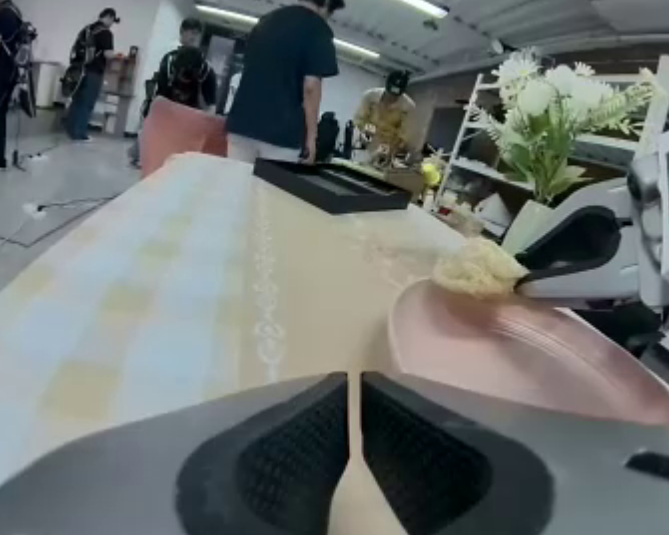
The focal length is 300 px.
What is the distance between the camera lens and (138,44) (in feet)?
11.051

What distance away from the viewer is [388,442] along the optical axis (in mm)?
91

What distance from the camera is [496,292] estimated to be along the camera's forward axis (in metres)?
0.227

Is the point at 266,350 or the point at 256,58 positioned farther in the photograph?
the point at 256,58

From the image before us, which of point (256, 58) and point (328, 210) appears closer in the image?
point (328, 210)

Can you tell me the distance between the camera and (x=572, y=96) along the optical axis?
0.772 feet

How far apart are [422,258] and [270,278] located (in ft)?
0.787

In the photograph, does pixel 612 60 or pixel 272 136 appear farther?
pixel 612 60

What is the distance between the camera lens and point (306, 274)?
278mm

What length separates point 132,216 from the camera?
0.274 m

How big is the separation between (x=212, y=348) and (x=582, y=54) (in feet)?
12.037

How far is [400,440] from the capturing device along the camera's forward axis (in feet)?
0.282

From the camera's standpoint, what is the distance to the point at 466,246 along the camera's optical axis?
0.799ft

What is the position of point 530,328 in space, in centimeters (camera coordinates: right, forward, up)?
(18.5, 25.7, -6.3)

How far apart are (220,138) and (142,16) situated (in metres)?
4.014

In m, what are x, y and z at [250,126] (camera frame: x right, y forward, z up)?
(-0.358, 1.154, 0.582)

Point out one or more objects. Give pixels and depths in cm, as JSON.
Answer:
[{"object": "beige chequered tabletop", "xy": [152, 300], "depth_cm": 18.4}]

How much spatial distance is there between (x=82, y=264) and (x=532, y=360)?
1.201 feet
